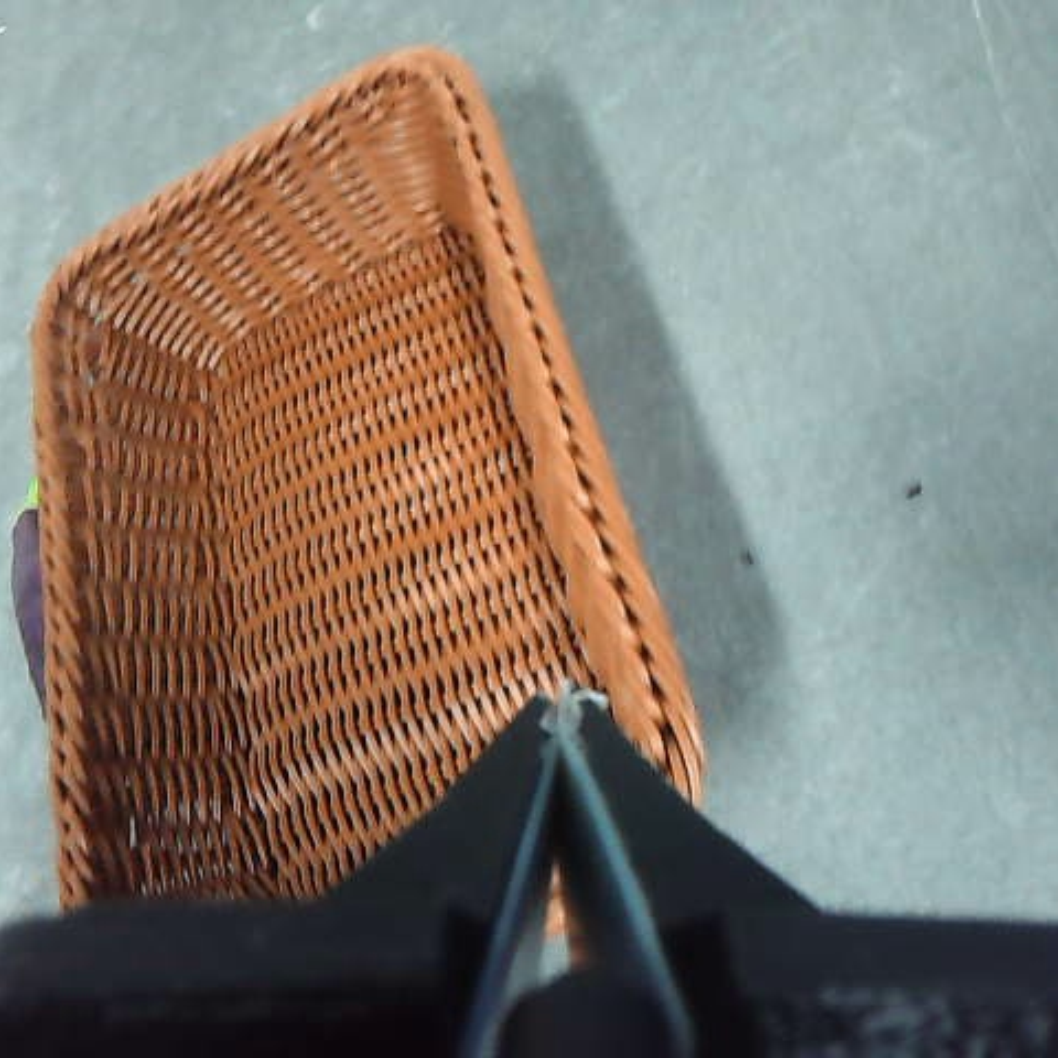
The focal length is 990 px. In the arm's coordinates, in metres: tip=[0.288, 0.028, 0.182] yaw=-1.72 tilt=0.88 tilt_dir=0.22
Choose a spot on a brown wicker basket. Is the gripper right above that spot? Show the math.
Brown wicker basket: pixel (340, 534)
Spot straight below the gripper: (812, 859)
Gap right in the picture ≈ -0.151 m
Gap up in the picture ≈ 0.113 m
Picture right, in the arm's axes = (cos(yaw), sin(yaw)) = (cos(-1.72), sin(-1.72)) = (-0.149, -0.989)
Picture up, in the arm's axes = (-sin(yaw), cos(yaw)) = (0.989, -0.149)
Move = gap right × picture right + gap up × picture up = -0.151 × (-0.149, -0.989) + 0.113 × (0.989, -0.149) = (0.134, 0.133) m
Target = tip + move = (0.288, 0.028) + (0.134, 0.133) = (0.422, 0.161) m
Distance to move = √(0.134² + 0.133²) = 0.189 m
Lined up (within 0.02 m)? 0.189 ≥ 0.02, so no
